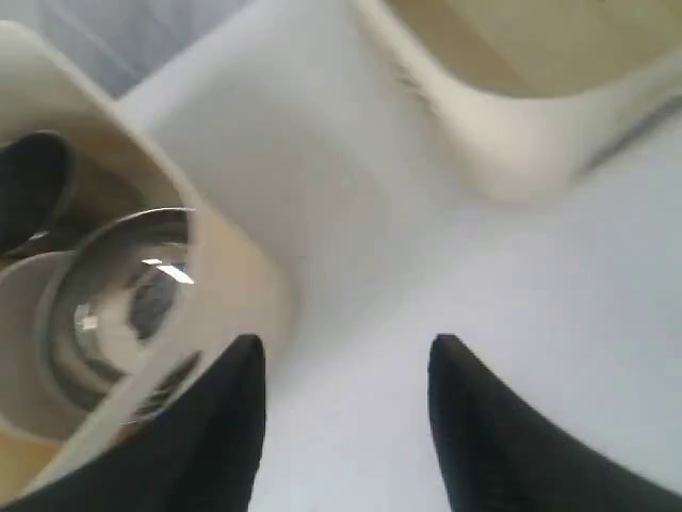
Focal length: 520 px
From where the camera sits, does pixel column 541, row 236 lie nearer than pixel column 493, row 384? Return JSON.
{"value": false}
What is the direct line distance between pixel column 265, row 259 and pixel column 541, row 236 in millimeters? Return JSON.
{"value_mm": 167}
Pixel column 294, row 26 and pixel column 265, row 259: which of them is farther from the lens? Return JSON.
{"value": "pixel column 294, row 26"}
